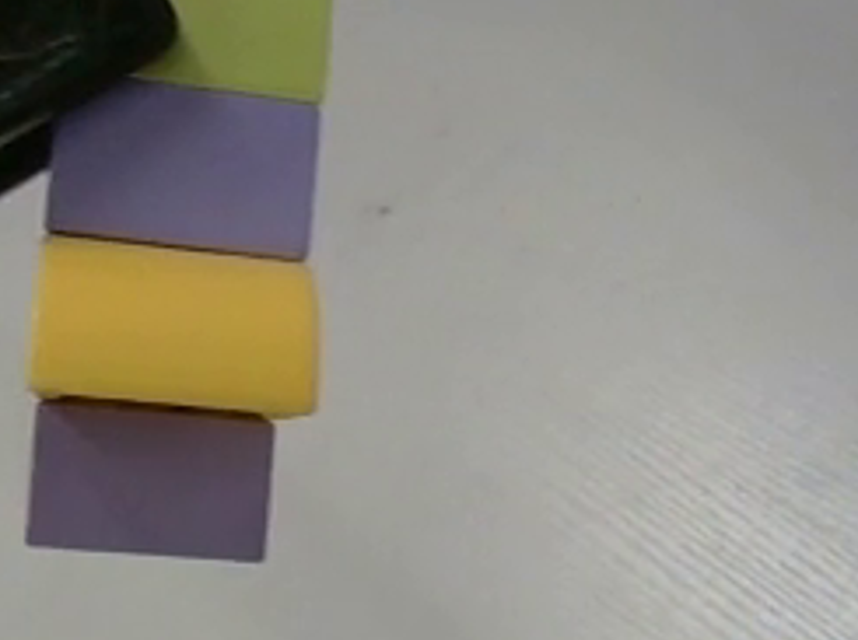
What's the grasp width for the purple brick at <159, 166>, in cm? 1.9cm
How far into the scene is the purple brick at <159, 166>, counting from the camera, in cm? 16.4cm
